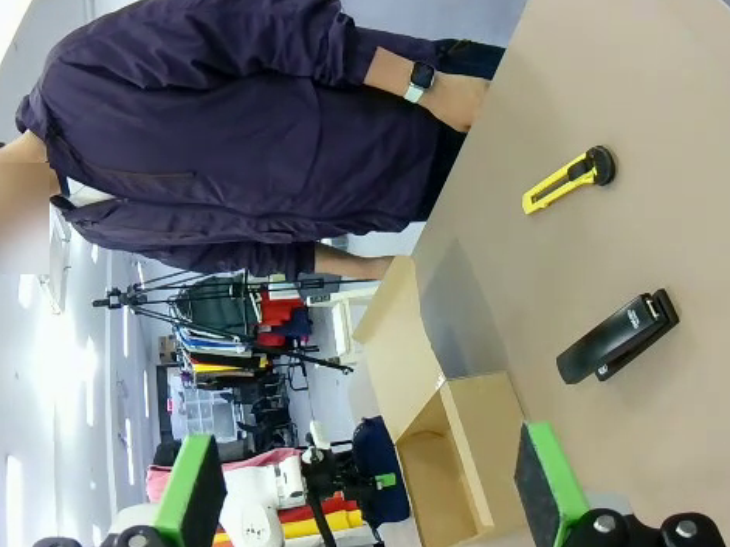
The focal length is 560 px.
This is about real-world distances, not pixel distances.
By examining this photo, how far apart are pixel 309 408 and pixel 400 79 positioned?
5953mm

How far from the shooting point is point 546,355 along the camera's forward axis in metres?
0.594

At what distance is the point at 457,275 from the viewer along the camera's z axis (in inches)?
30.81

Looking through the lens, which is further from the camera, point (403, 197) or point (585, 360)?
point (403, 197)

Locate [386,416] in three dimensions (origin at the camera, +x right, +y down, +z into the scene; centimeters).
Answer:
(3.4, 21.9, 84.8)

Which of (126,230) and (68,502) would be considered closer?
(126,230)

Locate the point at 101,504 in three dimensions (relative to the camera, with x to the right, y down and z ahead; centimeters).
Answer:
(-287.5, 251.7, 532.7)

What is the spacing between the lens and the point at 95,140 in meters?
0.732

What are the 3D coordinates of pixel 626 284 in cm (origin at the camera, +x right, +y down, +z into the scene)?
(23.5, 0.9, 46.8)

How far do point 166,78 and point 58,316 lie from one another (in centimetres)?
480.7

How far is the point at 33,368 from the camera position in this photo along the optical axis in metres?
3.882

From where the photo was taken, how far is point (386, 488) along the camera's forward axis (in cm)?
101.5

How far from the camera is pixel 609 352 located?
0.440 metres

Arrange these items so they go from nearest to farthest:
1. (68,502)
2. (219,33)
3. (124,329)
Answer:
(219,33)
(68,502)
(124,329)

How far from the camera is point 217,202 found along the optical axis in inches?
32.39

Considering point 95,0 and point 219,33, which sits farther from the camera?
point 95,0

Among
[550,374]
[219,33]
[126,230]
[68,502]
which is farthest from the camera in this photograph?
[68,502]

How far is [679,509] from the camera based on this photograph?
0.399 m

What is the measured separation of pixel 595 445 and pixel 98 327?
5864 mm

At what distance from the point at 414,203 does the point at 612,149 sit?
1.541 feet

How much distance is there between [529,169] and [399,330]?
29.5 centimetres

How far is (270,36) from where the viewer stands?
0.710 meters

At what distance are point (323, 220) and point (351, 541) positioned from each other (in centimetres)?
162.5
